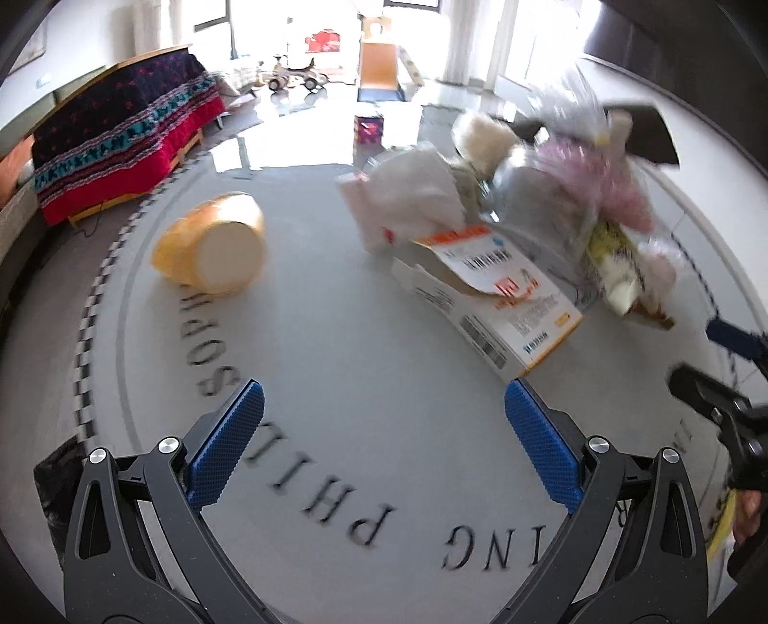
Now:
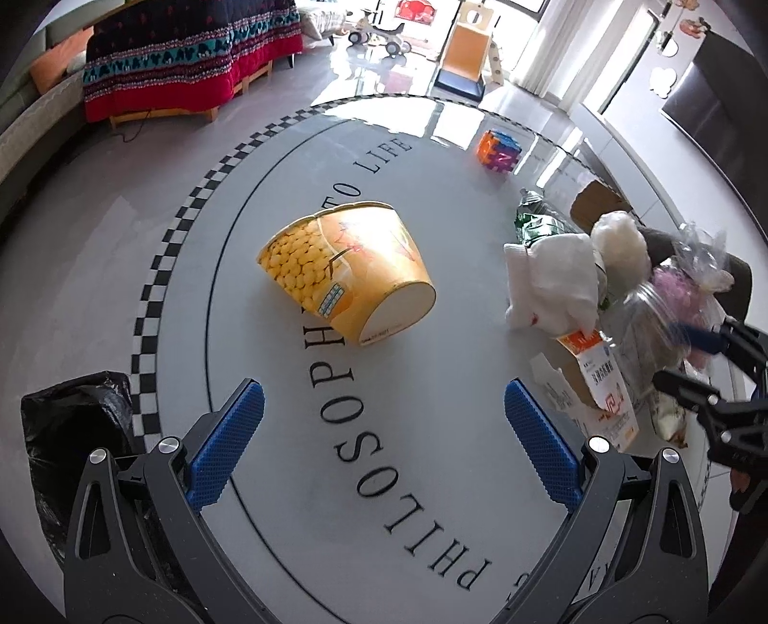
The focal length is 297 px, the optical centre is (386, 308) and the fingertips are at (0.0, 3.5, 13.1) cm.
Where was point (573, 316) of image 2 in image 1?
[432, 217]
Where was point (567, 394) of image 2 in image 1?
[442, 291]
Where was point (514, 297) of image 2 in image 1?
[358, 220]
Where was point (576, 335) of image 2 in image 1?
[444, 235]
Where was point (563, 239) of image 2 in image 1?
[401, 156]
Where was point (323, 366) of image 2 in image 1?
[192, 323]
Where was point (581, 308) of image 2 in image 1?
[436, 206]
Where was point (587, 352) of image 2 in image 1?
[457, 244]
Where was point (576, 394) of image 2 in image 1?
[452, 287]
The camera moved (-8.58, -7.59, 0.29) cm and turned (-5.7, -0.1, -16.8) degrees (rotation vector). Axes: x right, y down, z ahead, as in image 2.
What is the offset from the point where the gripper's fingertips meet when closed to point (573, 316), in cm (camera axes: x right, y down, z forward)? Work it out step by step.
In image 1: (432, 217)
Lens distortion: large, but it has little effect on this depth
Corrected for the turn = (432, 217) rotated by (5.7, 0.1, 16.8) degrees = (464, 202)
Shift in y = 202 - 316 = -114 px
Pixels from centre = 202 - 308 = -106 px
Depth = (focal length · move down - pixels from centre · move ahead) / shift = (297 · (-7.59) - (-106) · 0.29) / (-114) = (-2254.23 - (-30.74)) / (-114) = -2223.49 / (-114) = 19.5 cm
Right of the camera ≈ 14.3 cm
Down from the camera ≈ 0.6 cm
From the fingertips = (right, down, depth) - fingertips = (14.3, 0.6, 19.5) - (0.0, 3.5, 13.1) = (14.3, -2.9, 6.4) cm
Between the fingers? no
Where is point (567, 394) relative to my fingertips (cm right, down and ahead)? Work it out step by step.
In image 1: (442, 291)
Lens distortion: too large to triangulate
Depth ≈ 17.3 cm
Right of the camera ≈ 12.6 cm
Down from the camera ≈ 6.0 cm
From the fingertips = (right, down, depth) - fingertips = (12.6, 6.0, 17.3) - (0.0, 3.5, 13.1) = (12.6, 2.5, 4.2) cm
Between the fingers? no
